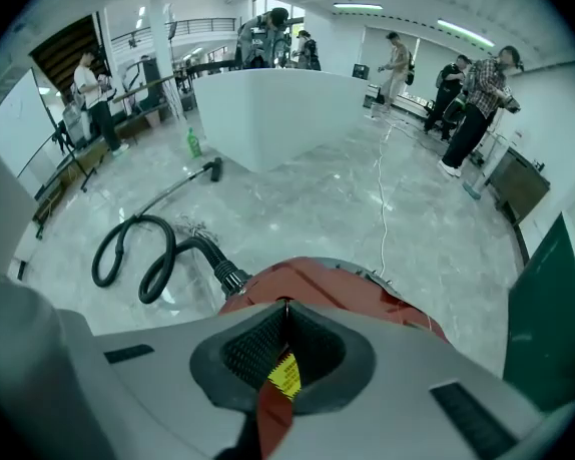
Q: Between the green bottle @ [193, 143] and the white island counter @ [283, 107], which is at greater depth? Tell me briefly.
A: That would be the green bottle.
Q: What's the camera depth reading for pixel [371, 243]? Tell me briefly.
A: I'd estimate 65.3 cm.
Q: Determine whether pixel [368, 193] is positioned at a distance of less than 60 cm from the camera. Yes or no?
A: no
